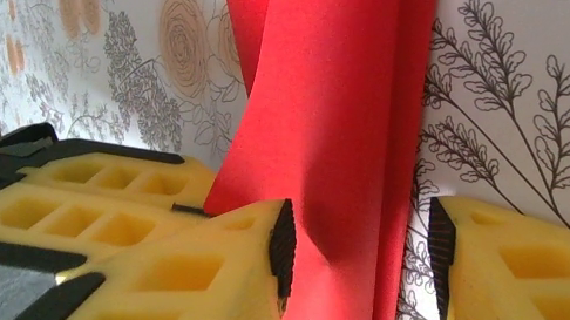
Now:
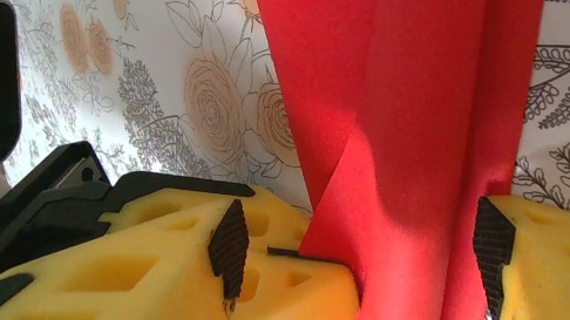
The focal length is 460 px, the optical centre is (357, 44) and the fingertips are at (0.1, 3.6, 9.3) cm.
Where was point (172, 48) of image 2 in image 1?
out of view
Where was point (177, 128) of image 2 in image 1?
[152, 72]
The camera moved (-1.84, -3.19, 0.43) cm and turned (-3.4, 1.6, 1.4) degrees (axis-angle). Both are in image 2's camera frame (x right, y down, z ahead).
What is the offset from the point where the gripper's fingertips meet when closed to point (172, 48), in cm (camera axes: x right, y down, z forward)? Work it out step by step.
In image 1: out of view, so can't triangulate
Estimated depth: about 17.5 cm
Right of the camera = (x - centre x) * depth / focal length = (172 - 357) * 17.5 / 460 = -7.0 cm
Down from the camera = (y - centre y) * depth / focal length = (48 - 44) * 17.5 / 460 = 0.2 cm
Offset = (right, down, depth) - fingertips = (-7.0, 0.2, 17.5) - (0.1, 3.6, 9.3) = (-7.1, -3.4, 8.2) cm
Between the fingers? no
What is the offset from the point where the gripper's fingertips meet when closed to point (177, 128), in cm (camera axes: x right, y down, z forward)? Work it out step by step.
In image 1: (152, 72)
Lens distortion: small
Corrected for the turn = (152, 72) rotated by (3.4, -1.6, -1.4) degrees = (137, 50)
Shift in y = 50 - 128 = -78 px
Pixels from centre = 50 - 44 = 6 px
Depth = (focal length * move down - pixels from centre * move ahead) / shift = (460 * (-3.19) - 6 * 0.43) / (-78) = (-1467.4 - 2.58) / (-78) = -1469.98 / (-78) = 18.8 cm
Right of the camera = (x - centre x) * depth / focal length = (177 - 357) * 18.8 / 460 = -7.4 cm
Down from the camera = (y - centre y) * depth / focal length = (128 - 44) * 18.8 / 460 = 3.4 cm
Offset = (right, down, depth) - fingertips = (-7.4, 3.4, 18.8) - (0.1, 3.6, 9.3) = (-7.5, -0.2, 9.5) cm
Between the fingers? no
